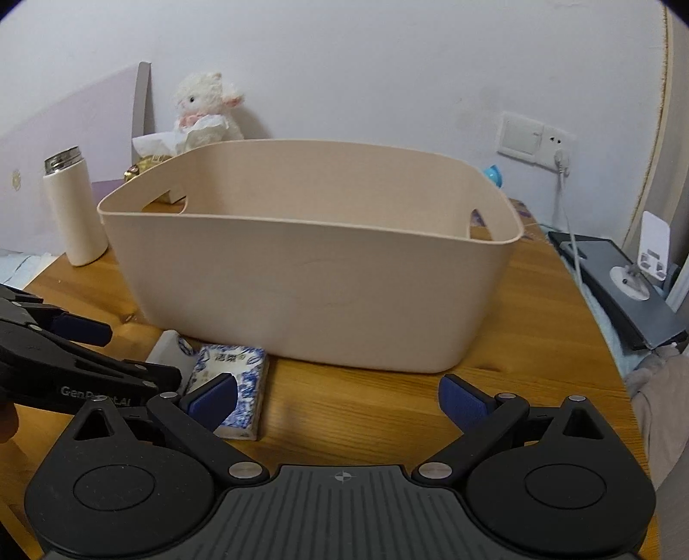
Question: Depth to point column 586, row 130, please. Answer in a sentence.
Answer: The photo places point column 586, row 130 at a depth of 44.7 cm.

Question: Between point column 450, row 356 and point column 586, row 130, how far is it? Answer in a sentence.
Answer: The straight-line distance between point column 586, row 130 and point column 450, row 356 is 62.3 cm.

Question: At what distance from the camera does point column 106, row 135 appear? Answer in a sentence.
Answer: Point column 106, row 135 has a depth from the camera of 55.2 cm.

